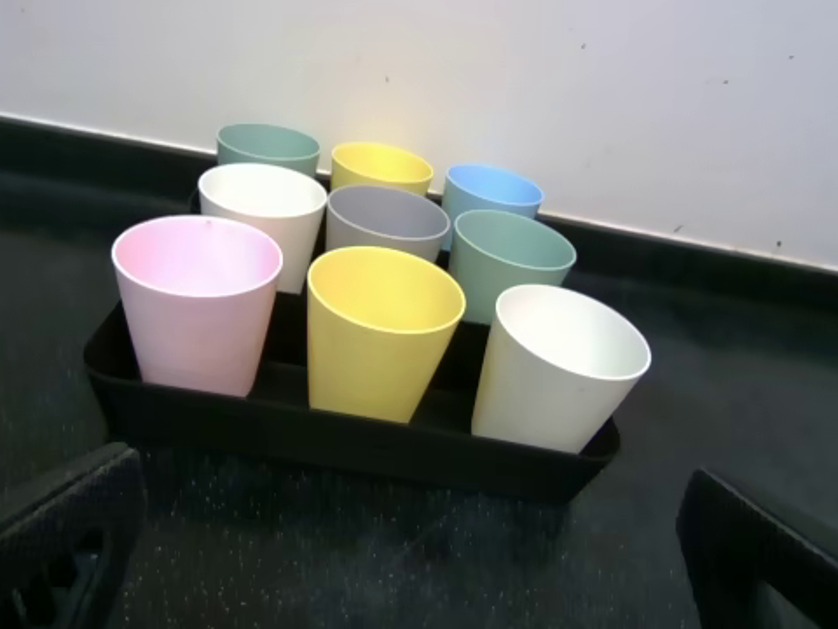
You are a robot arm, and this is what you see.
The true width of the pink cup located at (198, 262) is 6.5 cm.
The span of the white cup located at (575, 374) from edge to edge is 6.5 cm.
In camera coordinates, the pink cup located at (198, 262) has a depth of 29.8 cm.
